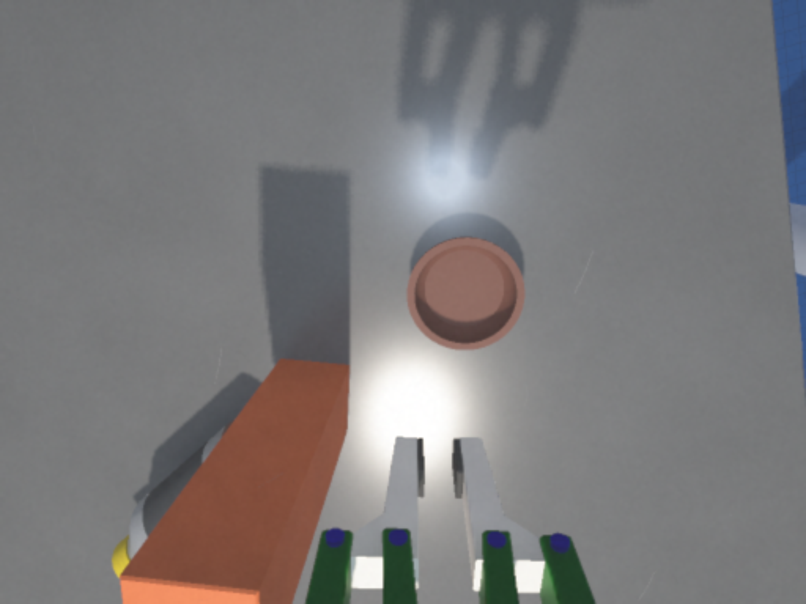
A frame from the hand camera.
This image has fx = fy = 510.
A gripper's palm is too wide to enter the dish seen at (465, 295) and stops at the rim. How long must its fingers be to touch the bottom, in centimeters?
1.3
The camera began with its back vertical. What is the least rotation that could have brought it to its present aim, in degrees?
73
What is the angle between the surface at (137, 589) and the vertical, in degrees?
88
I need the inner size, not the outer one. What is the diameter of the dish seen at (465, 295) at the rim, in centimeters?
5.2
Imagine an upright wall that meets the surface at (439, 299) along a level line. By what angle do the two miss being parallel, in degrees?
90
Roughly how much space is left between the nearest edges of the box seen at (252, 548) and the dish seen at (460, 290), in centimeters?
4.8
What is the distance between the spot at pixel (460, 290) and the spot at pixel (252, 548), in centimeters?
16.0
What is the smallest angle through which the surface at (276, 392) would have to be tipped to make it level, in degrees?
90
